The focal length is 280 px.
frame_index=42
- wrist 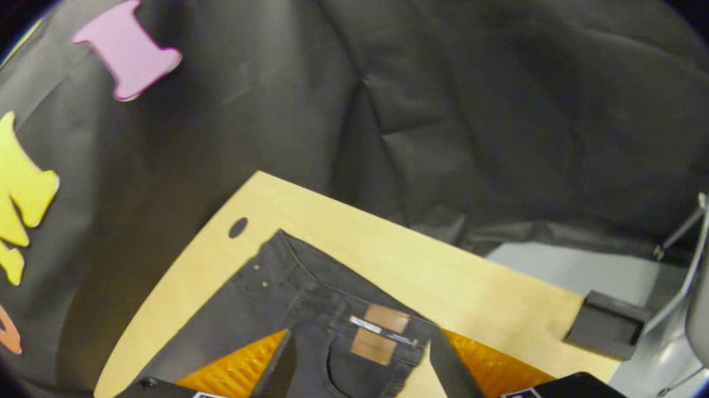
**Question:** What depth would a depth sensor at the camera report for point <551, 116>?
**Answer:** 59.0 centimetres.

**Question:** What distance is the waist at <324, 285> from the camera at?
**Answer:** 32.2 centimetres.

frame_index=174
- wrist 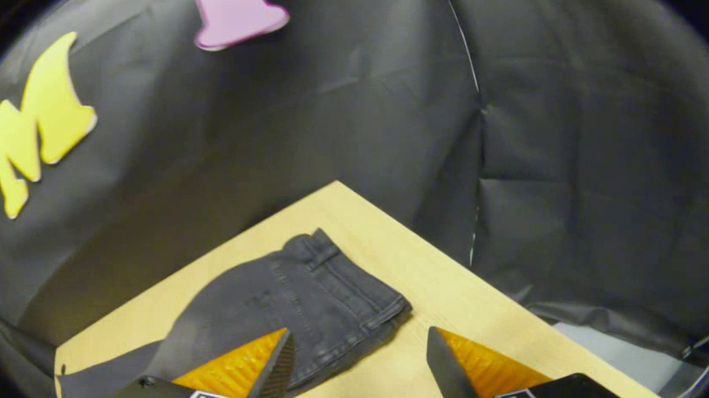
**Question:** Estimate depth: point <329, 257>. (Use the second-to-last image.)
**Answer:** 36.2 centimetres.

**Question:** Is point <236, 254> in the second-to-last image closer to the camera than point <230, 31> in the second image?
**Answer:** No.

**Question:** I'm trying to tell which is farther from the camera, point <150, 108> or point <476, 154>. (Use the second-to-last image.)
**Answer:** Point <476, 154>.

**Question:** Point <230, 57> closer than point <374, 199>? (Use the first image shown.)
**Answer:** Yes.

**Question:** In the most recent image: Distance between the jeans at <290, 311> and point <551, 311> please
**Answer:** 90.4 centimetres.

